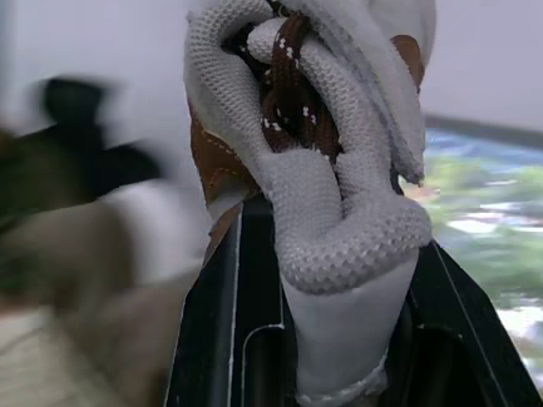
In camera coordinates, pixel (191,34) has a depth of 79 millimeters.
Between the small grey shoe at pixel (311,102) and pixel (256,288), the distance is 28 millimeters.
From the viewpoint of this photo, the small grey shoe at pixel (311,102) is 71 millimeters away.
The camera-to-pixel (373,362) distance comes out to 67 millimeters.
